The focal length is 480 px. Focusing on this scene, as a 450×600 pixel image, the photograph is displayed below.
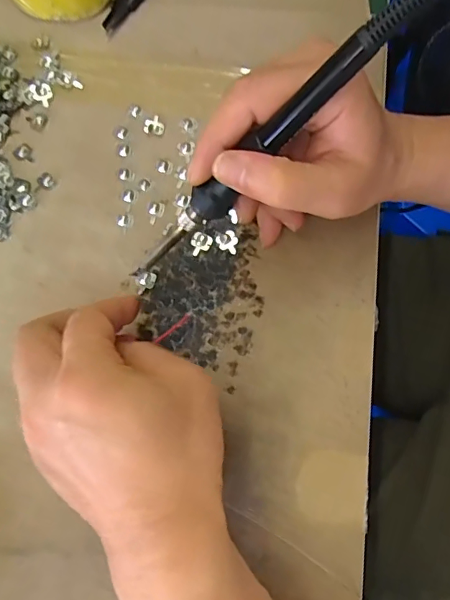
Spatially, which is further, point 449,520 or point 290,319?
point 449,520

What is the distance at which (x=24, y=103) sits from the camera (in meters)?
0.37

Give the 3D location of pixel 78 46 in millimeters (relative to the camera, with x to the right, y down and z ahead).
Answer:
(-100, -178, 387)

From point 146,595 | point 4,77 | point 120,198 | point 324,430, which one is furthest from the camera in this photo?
point 4,77

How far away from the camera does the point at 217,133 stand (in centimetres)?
24.6

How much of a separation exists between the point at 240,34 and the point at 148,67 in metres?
0.07

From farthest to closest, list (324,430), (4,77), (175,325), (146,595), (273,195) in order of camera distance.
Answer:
(4,77) → (175,325) → (324,430) → (273,195) → (146,595)

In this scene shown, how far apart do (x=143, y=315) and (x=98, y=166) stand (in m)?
0.11

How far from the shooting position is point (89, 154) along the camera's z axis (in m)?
0.36

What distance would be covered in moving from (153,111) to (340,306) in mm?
192

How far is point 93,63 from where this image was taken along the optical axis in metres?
0.38

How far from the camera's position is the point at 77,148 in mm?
363

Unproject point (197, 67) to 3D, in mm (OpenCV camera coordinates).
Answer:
(-15, -163, 372)

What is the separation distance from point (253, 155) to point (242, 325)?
109mm

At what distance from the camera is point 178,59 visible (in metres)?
0.38

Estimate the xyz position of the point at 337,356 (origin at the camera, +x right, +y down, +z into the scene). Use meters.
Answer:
(0.071, 0.036, 0.293)

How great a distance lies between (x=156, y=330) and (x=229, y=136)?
127mm

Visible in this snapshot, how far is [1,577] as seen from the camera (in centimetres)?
27.8

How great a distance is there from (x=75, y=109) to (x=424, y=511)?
42.0cm

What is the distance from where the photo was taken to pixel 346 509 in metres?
0.26

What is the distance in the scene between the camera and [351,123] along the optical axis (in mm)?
241
